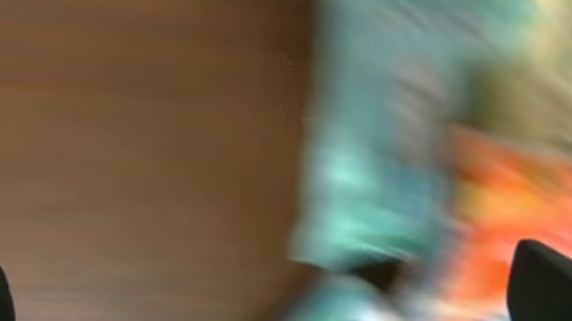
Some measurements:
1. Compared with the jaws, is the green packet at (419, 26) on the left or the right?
Right
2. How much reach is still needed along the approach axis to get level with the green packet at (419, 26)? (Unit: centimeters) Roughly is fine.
14 centimeters
